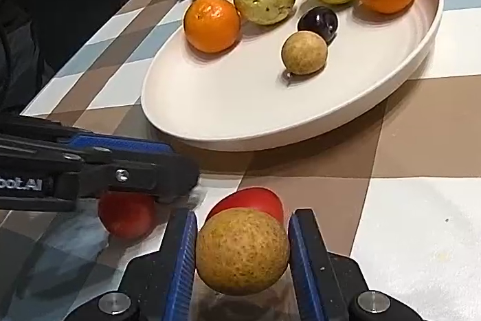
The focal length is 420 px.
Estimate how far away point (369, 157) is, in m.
0.183
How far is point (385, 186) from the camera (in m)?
0.168
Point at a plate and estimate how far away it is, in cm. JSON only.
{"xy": [221, 113], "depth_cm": 25.4}
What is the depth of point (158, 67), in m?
0.292
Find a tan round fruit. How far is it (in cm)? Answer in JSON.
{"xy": [241, 251], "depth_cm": 11.3}
